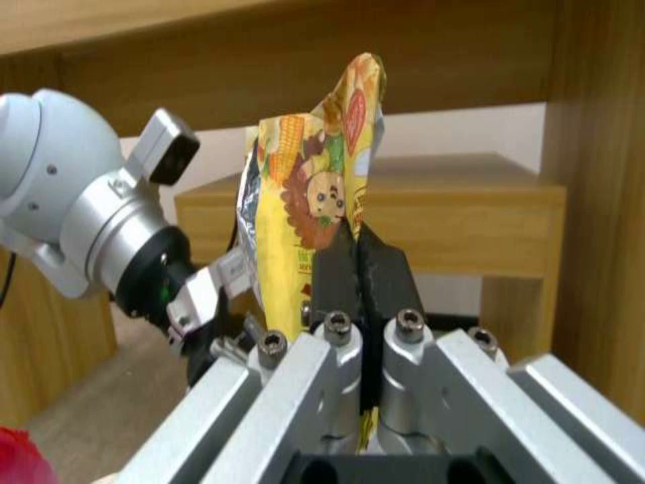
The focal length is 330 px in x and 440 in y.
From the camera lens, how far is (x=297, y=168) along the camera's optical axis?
0.527 feet

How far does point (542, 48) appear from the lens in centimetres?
66.2

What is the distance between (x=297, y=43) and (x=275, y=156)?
685mm

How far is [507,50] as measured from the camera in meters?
0.678

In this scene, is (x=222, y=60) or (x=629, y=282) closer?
(x=629, y=282)

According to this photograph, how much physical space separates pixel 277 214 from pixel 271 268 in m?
0.020

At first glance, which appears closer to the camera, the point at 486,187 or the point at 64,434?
the point at 486,187

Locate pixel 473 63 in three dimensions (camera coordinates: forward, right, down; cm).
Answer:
(69.9, 32.3, -29.0)

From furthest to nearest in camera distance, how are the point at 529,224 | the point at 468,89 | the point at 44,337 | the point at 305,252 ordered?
1. the point at 44,337
2. the point at 468,89
3. the point at 529,224
4. the point at 305,252

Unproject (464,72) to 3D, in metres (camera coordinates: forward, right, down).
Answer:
(0.709, 0.309, -0.278)

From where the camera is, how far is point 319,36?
2.464 feet

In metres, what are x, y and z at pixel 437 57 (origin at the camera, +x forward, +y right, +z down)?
(0.712, 0.249, -0.305)

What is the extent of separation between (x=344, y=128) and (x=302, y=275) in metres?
0.056

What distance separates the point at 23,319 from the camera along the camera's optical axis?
2.837 ft

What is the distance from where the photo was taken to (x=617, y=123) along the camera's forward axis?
46.1 centimetres

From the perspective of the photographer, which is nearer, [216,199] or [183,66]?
[216,199]

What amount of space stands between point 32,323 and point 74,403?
0.206m

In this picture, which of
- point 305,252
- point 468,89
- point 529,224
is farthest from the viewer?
point 468,89

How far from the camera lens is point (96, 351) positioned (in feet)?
3.466

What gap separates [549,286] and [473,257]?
106 millimetres

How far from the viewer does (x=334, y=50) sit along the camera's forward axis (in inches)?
29.68

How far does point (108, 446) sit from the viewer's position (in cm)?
80.7

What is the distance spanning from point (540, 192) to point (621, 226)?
0.150m
